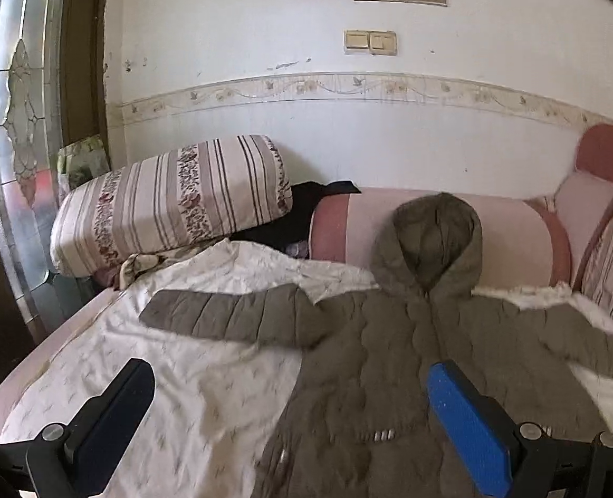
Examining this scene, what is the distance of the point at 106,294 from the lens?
0.757 m

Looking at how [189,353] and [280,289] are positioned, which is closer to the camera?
[189,353]

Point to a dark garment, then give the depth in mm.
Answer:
(294,215), 965 mm

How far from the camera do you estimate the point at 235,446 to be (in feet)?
1.221

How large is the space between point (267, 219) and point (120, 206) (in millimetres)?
443

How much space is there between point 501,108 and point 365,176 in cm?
55.8

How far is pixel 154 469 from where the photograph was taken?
0.316 meters

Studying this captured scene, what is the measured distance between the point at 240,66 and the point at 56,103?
0.709 metres

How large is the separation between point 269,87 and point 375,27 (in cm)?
43.0

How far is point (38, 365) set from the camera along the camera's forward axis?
1.520 feet

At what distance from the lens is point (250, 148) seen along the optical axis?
3.071 ft

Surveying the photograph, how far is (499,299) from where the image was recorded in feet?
2.222

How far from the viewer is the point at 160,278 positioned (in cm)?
81.4

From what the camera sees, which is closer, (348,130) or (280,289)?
(280,289)

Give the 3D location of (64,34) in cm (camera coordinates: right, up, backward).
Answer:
(-90.7, 84.8, -77.2)

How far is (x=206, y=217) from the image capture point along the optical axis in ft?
2.802

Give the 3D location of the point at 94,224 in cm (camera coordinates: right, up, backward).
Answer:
(-62.0, 7.9, -80.6)

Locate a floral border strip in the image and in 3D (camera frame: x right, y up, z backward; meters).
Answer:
[347, 91], at (0.140, 0.530, -0.992)

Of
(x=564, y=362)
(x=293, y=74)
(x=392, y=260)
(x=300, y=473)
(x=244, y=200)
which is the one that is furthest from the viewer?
(x=293, y=74)

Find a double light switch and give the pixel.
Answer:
(371, 42)
